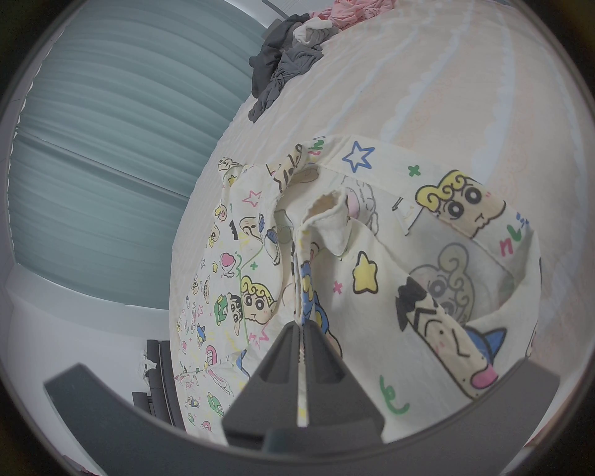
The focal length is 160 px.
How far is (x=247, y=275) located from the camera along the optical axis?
0.496 feet

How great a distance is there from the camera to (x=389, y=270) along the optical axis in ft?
0.26

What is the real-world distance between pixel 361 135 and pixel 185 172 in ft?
4.97

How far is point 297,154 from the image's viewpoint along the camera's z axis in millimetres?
120

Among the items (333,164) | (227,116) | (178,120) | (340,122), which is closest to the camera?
(333,164)

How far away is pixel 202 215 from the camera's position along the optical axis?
500 millimetres

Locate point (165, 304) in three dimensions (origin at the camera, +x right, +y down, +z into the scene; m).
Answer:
(-1.833, 0.920, 1.740)

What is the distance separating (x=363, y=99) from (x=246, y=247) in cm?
21.6

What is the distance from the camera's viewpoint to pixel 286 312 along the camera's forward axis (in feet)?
0.45

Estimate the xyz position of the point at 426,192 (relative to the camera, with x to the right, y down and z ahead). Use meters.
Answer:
(0.076, -0.026, 0.076)

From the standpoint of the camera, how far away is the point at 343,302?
94mm

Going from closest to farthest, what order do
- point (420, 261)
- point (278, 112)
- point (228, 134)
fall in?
point (420, 261)
point (278, 112)
point (228, 134)

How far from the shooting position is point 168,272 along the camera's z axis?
156.2 cm

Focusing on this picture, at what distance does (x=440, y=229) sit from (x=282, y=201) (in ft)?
0.37

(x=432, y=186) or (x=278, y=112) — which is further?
(x=278, y=112)

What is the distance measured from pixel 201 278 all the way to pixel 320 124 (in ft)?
1.17

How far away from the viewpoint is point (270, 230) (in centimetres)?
12.6

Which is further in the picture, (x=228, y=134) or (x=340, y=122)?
(x=228, y=134)

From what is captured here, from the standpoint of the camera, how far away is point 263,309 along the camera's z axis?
13.3 centimetres

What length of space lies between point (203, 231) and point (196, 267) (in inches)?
4.11

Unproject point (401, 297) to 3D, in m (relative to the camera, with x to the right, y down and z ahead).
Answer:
(0.056, 0.032, 0.073)

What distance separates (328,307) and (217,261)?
0.765ft

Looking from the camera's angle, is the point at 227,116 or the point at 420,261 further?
the point at 227,116
